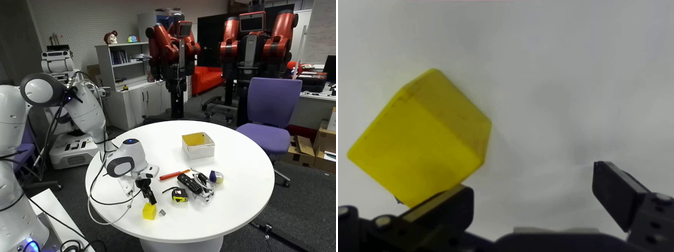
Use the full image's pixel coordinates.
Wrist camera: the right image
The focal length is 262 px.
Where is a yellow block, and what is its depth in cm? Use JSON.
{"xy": [416, 141], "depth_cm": 12.2}
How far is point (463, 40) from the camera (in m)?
0.15
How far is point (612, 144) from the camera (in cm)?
15.8
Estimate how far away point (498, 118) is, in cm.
16.2
